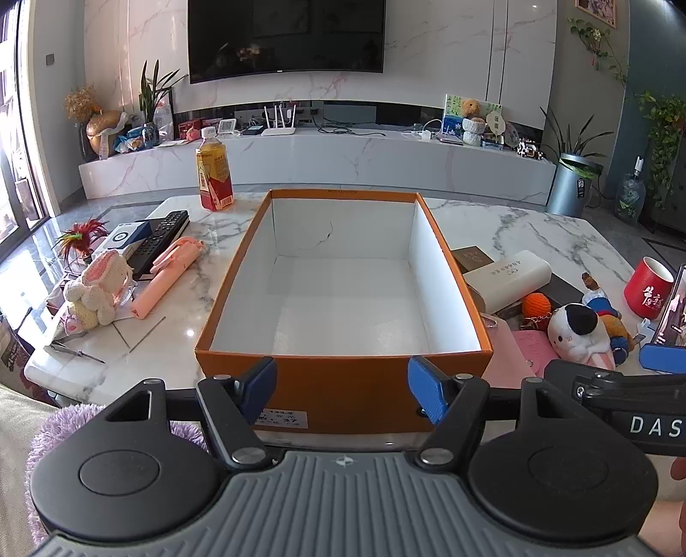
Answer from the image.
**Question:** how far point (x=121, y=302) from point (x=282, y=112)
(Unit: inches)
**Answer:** 70.6

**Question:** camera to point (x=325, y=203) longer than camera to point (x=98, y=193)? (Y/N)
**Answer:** N

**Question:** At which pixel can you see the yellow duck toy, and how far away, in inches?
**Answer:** Yellow duck toy not found

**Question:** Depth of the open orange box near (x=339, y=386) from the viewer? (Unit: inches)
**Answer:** 8.9

